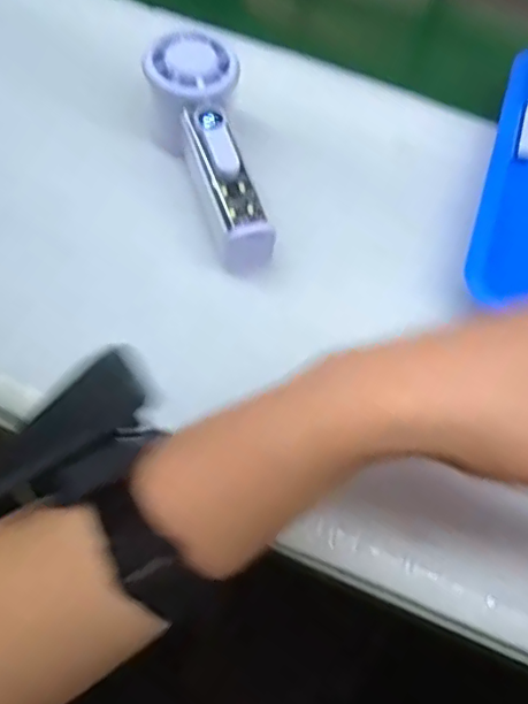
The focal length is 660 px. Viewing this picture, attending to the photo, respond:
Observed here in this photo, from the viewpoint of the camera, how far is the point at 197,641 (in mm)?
772

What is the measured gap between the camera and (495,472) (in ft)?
0.81

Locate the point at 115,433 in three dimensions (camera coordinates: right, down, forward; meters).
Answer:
(-0.056, 0.031, 0.255)

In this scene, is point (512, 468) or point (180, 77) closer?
point (512, 468)

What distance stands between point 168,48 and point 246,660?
671mm

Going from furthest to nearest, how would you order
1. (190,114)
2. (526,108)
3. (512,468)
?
(526,108) → (190,114) → (512,468)

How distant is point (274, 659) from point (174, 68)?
26.50 inches

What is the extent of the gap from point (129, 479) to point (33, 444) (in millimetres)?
38

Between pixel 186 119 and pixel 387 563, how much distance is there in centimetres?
27.9

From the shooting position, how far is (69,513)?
256mm

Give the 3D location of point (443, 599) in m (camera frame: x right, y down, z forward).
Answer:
(0.087, 0.120, 0.316)

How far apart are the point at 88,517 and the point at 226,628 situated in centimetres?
59.1

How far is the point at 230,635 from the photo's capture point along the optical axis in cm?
78.6

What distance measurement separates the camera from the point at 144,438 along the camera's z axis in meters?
0.26

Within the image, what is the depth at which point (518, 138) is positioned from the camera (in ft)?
1.49

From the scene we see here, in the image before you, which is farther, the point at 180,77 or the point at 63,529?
the point at 180,77

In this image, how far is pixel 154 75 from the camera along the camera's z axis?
400 millimetres

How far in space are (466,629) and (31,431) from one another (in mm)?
218

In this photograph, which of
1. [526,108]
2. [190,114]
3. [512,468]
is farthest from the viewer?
[526,108]

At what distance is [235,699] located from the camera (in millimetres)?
777

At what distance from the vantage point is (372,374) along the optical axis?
0.822 ft

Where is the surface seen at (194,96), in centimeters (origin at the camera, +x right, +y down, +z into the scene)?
(-4.2, -15.5, 40.3)
